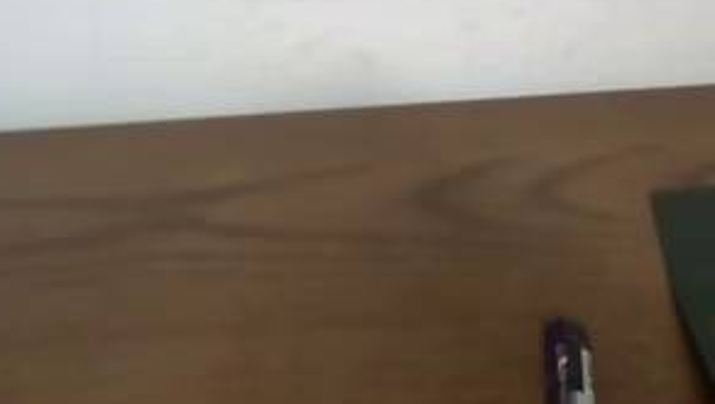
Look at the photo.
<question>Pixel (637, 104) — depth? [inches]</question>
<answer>approx. 24.5 in</answer>
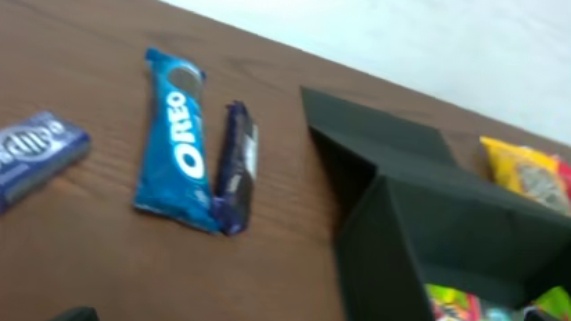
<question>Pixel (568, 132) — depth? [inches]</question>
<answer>approx. 30.9 in</answer>
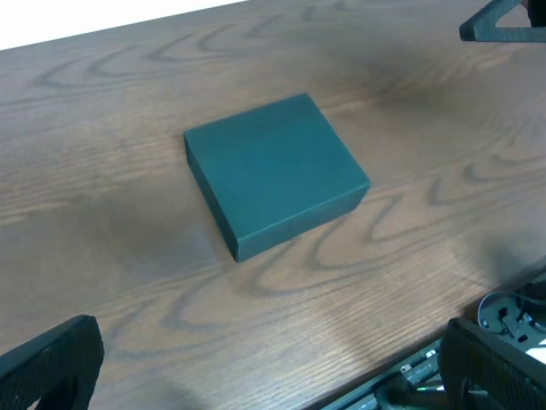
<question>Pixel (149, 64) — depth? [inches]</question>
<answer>approx. 26.3 in</answer>
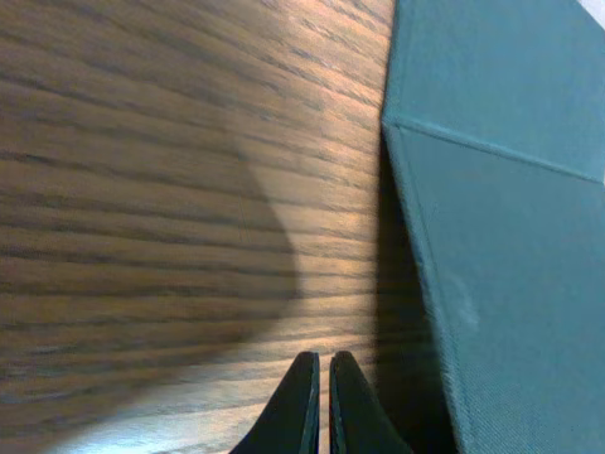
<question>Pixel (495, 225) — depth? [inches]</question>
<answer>approx. 5.4 in</answer>
